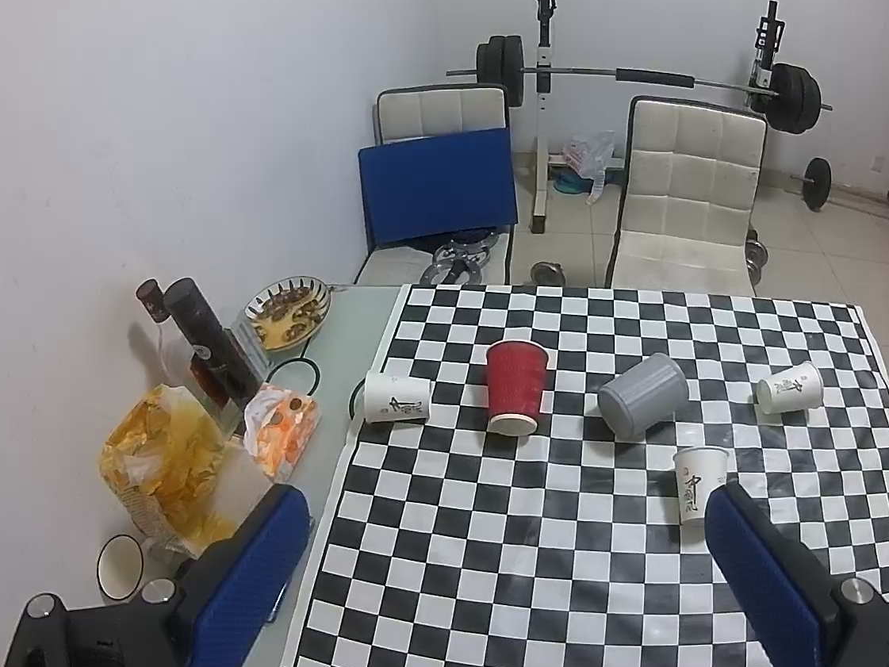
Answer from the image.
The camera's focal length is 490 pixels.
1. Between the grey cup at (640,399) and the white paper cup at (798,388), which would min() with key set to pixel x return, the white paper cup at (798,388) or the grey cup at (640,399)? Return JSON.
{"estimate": "the grey cup"}
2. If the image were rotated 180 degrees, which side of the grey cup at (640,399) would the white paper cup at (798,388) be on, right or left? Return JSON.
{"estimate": "left"}
